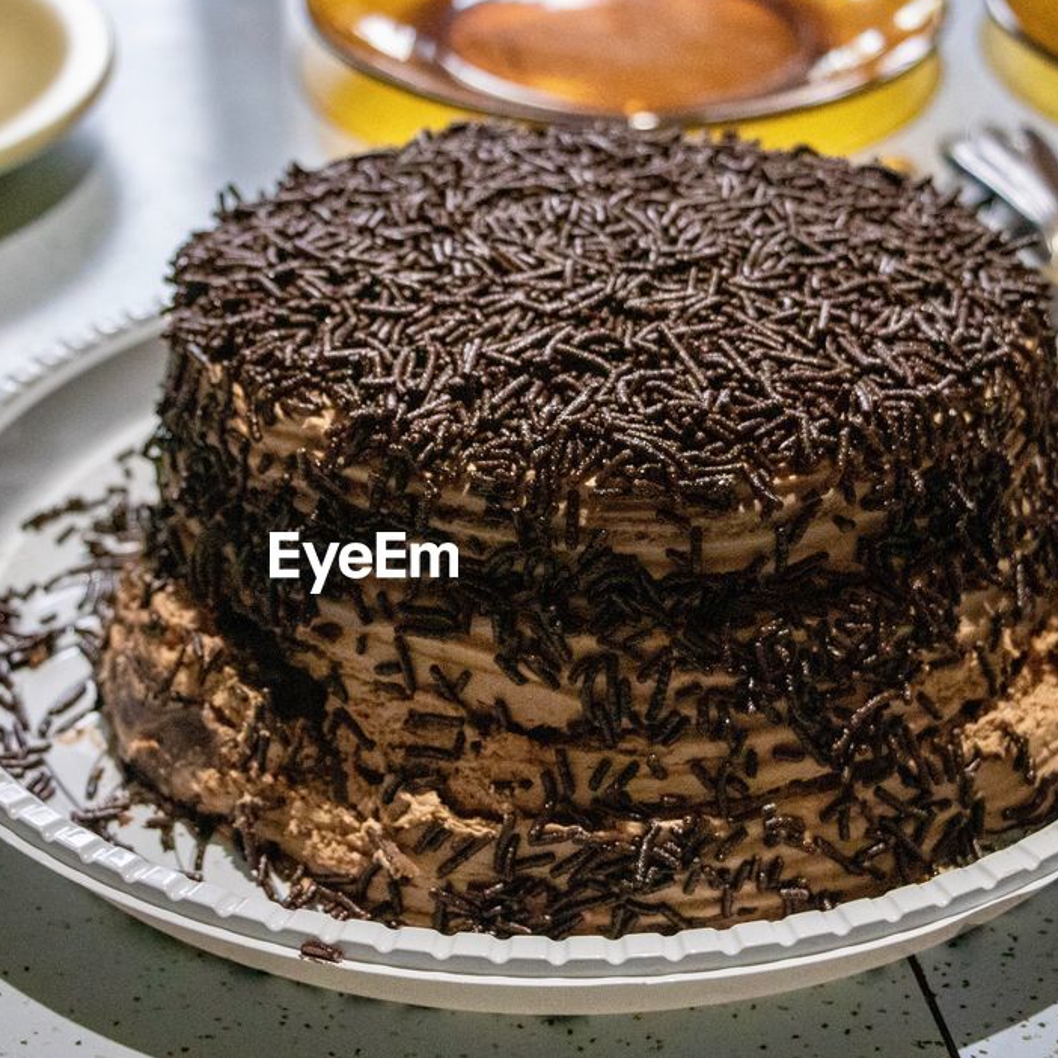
Measured end to end, the yellow glass plate at pixel (778,131) is approximately 194 mm.
When the yellow glass plate at pixel (778,131) and the layered cake at pixel (623,543) are compared by camera distance, the farther is the yellow glass plate.
